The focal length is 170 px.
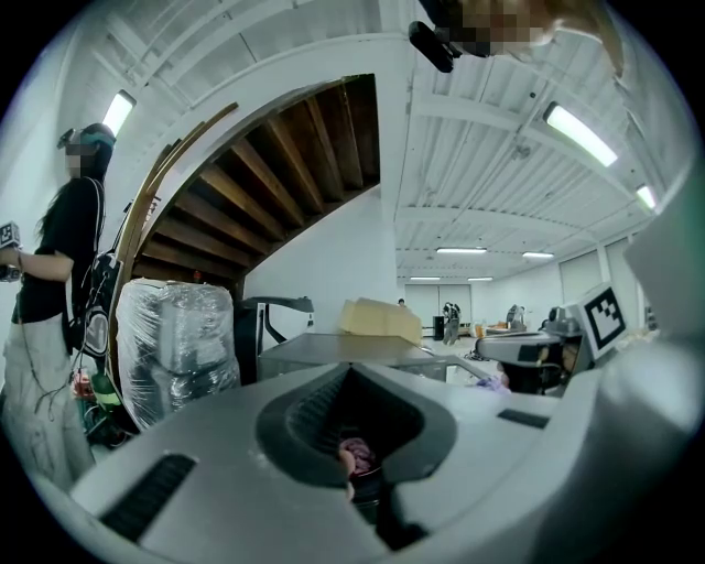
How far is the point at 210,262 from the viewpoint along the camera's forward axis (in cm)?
150.6

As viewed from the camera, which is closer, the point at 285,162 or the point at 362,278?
the point at 285,162

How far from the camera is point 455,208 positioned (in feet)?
8.220

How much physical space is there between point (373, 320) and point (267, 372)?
790 millimetres

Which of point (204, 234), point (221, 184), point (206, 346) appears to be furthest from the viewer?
point (204, 234)

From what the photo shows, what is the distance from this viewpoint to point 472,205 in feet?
7.633

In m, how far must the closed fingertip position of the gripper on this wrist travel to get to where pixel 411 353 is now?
0.537

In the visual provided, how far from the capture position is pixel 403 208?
260.7 centimetres

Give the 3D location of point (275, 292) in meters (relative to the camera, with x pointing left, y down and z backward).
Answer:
(0.882, 0.131, -1.846)

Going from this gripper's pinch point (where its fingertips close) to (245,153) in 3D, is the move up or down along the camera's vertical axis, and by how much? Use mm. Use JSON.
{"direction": "up", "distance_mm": 911}

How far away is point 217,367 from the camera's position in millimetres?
681

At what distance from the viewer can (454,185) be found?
6.421 ft

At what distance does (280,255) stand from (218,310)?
1265 mm

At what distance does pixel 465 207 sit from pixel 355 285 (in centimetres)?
244.8

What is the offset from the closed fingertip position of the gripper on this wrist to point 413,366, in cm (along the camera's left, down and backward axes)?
(-17.4, 19.5, -32.7)

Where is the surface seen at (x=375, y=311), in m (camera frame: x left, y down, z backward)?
(-0.171, 0.216, -1.175)

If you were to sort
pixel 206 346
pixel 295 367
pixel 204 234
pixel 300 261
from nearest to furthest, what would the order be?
pixel 295 367 < pixel 206 346 < pixel 204 234 < pixel 300 261

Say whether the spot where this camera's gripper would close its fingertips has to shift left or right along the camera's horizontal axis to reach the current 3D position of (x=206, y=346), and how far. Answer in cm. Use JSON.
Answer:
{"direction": "left", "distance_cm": 71.9}

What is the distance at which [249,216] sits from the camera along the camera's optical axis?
4.226 feet

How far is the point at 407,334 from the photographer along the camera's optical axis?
1.034m

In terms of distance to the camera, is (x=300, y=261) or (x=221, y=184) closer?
(x=221, y=184)

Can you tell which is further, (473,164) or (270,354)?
(473,164)

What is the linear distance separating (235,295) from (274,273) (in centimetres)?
65.3

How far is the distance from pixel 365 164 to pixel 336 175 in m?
0.422

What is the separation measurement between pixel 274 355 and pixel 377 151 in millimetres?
1947

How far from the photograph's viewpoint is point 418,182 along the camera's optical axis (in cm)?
199.2

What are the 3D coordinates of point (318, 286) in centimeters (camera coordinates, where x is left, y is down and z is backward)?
(35.2, 6.2, -178.4)
